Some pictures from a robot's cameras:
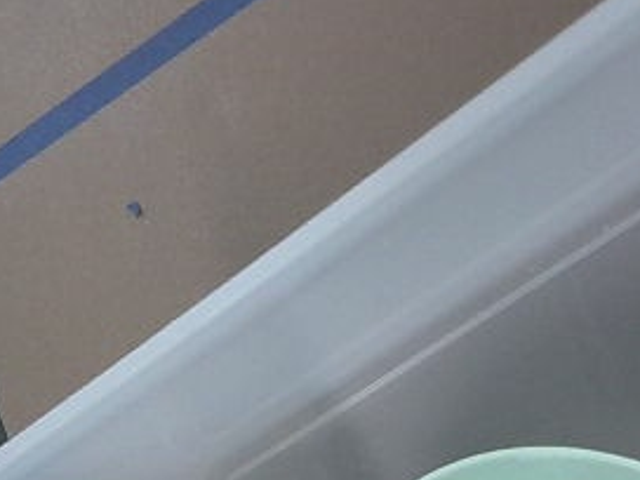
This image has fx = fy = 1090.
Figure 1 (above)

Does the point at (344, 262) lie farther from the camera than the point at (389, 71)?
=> no
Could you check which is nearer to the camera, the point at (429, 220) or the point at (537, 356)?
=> the point at (429, 220)
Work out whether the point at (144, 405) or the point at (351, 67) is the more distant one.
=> the point at (351, 67)
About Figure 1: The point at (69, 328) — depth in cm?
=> approx. 34.8 cm
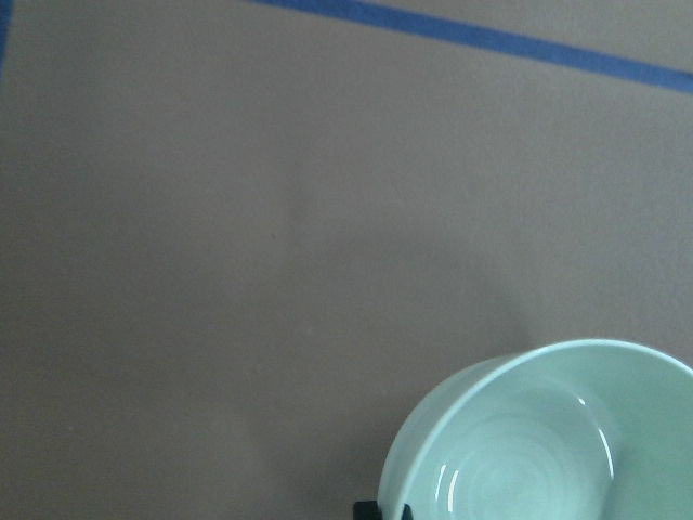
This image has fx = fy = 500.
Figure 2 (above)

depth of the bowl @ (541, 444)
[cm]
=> approx. 20.9 cm
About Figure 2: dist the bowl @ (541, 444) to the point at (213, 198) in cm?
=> approx. 16.8 cm
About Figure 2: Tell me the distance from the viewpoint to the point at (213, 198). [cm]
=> approx. 20.2 cm
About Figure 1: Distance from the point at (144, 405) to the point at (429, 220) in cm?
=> approx. 7.1 cm
